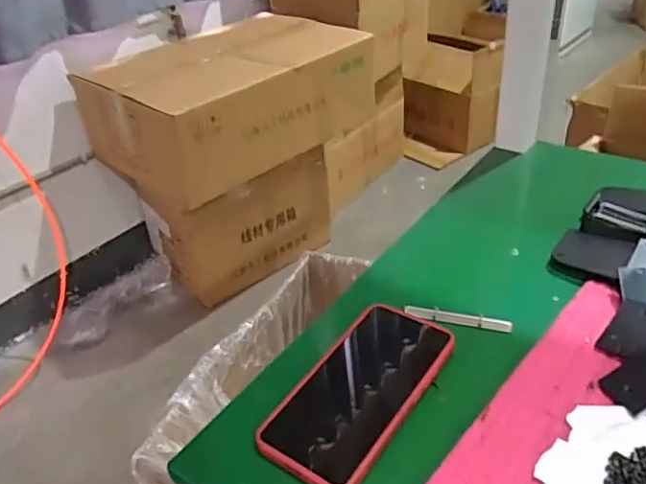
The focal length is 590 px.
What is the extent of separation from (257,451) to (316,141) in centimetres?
139.0

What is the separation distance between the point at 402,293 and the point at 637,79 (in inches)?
71.66

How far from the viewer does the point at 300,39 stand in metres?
1.651

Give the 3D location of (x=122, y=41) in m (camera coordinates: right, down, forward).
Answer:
(-0.547, -0.547, 1.588)

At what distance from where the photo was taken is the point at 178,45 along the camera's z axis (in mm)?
1734

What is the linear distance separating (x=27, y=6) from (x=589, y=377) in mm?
1342

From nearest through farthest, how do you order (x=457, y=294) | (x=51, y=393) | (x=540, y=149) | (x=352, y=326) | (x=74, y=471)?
(x=352, y=326), (x=457, y=294), (x=540, y=149), (x=74, y=471), (x=51, y=393)

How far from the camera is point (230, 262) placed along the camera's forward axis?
5.732ft

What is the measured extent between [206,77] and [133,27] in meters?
0.327

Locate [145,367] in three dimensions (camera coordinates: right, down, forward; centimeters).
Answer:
(-47.1, 33.3, 154.9)

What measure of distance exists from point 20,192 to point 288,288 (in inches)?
33.35

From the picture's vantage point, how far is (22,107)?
55.90 inches

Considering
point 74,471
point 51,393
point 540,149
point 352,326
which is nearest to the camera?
point 352,326

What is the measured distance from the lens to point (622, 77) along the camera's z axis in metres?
1.980

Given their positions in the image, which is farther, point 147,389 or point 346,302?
point 147,389

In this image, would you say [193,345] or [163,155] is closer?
[163,155]

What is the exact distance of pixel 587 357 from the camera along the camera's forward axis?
447mm

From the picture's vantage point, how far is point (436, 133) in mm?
2578

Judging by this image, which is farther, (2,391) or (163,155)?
(2,391)

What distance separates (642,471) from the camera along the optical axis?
363 millimetres

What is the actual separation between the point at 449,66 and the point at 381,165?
50.3 centimetres

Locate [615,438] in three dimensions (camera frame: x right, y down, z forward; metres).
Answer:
(0.190, 0.127, 0.384)

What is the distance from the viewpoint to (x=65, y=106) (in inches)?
60.29
